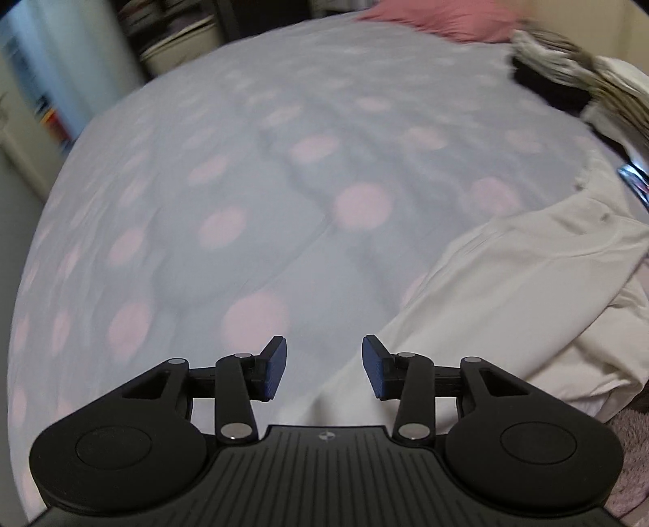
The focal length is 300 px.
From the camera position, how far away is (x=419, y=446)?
0.056m

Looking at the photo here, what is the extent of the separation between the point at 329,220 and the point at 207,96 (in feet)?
2.103

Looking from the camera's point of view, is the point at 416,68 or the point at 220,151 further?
the point at 416,68

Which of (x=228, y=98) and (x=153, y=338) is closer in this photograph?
(x=153, y=338)

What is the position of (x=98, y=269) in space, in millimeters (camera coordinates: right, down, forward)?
(-370, -4, 394)

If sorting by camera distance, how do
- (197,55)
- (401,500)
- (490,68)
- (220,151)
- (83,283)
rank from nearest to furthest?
(401,500) → (83,283) → (220,151) → (490,68) → (197,55)

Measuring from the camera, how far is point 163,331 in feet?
1.027

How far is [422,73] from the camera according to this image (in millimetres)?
591

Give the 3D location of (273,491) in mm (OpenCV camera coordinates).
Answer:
(-9, 39, 44)

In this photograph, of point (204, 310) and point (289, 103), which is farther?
point (289, 103)

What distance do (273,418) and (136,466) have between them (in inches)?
8.82

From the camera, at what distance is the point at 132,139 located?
672 mm

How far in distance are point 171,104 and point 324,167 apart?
68.8 centimetres

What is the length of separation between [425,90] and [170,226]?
0.559m

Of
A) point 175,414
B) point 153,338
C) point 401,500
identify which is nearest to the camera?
point 401,500

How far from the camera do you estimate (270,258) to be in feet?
1.126

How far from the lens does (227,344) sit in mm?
293

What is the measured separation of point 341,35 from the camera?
2.955 feet

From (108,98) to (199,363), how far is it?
3.401 m

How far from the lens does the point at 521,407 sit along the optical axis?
2.40 inches

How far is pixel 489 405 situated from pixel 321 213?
326mm

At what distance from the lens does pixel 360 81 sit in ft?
1.949

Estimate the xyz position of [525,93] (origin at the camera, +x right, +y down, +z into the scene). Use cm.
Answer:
(47.3, -42.6, 51.3)
